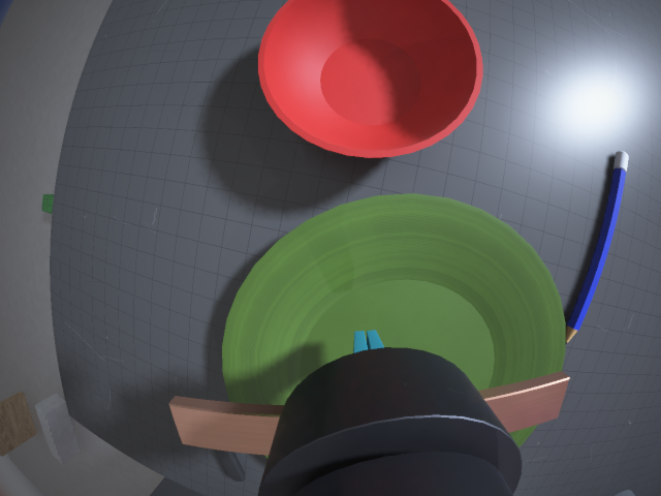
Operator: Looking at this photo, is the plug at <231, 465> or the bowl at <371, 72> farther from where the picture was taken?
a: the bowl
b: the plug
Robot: b
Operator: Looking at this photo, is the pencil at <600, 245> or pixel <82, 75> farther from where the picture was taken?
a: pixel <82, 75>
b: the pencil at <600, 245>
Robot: a
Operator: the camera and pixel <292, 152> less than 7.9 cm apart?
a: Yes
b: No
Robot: b
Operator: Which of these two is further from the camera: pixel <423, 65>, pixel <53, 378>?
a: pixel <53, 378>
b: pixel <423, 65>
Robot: a
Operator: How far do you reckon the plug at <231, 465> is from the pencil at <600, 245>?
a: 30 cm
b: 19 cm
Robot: a
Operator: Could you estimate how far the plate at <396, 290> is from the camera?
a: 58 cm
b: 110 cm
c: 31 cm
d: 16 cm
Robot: d
